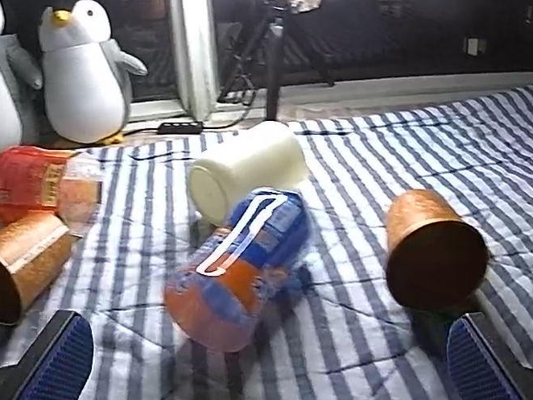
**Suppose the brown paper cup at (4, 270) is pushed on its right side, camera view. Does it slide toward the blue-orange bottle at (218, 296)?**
no

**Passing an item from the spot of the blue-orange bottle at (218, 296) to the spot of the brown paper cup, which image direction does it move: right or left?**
left

